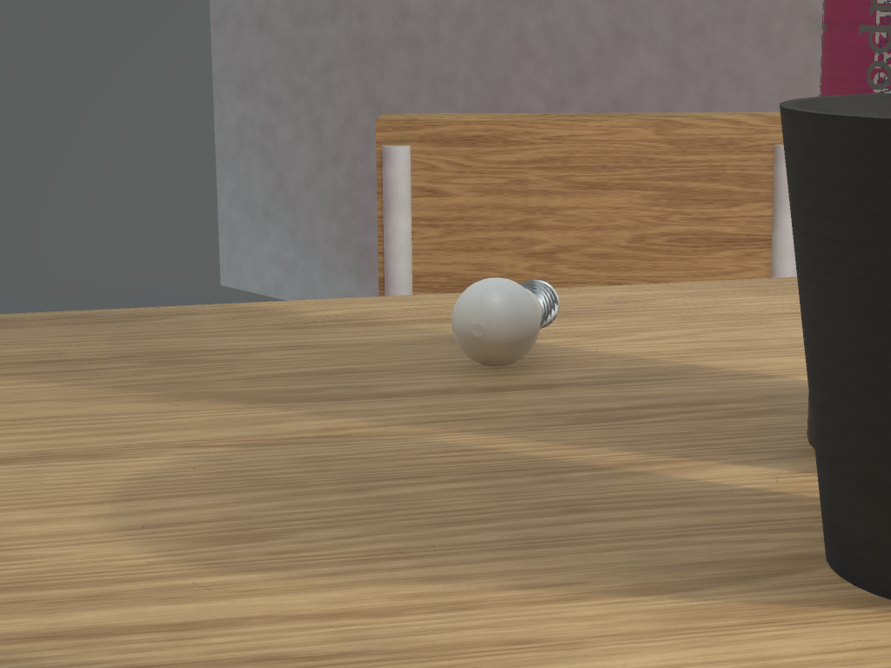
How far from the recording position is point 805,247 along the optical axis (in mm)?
320

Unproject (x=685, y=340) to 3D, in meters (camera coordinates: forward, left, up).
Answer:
(0.559, -0.083, -0.002)

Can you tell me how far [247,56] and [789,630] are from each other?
16.471 feet

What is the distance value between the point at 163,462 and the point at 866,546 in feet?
0.607

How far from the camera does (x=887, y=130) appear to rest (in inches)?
11.46

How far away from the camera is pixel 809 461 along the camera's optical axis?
41.5 centimetres

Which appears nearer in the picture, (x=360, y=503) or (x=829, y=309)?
(x=829, y=309)

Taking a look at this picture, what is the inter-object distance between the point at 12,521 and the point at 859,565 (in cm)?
18.9

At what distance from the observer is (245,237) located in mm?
5344

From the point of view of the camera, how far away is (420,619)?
31.3 cm

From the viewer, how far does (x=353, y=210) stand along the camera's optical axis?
4873 millimetres

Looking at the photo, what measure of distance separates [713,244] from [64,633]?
4.348 feet

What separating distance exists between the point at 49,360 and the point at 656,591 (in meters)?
0.278

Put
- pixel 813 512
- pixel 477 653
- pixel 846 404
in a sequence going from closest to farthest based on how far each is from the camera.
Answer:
1. pixel 477 653
2. pixel 846 404
3. pixel 813 512

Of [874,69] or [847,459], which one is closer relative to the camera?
[847,459]

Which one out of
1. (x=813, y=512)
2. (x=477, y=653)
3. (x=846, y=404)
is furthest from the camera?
(x=813, y=512)

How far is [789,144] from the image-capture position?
12.56 inches

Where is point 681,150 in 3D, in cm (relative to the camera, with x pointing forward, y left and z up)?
(156.6, -22.8, 17.8)

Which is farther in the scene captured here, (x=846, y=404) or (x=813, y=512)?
(x=813, y=512)

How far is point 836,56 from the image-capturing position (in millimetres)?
400

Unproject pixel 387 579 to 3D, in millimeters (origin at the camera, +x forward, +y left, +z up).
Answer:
(334, 12, -51)

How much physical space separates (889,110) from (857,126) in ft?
0.217

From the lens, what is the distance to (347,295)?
16.265ft
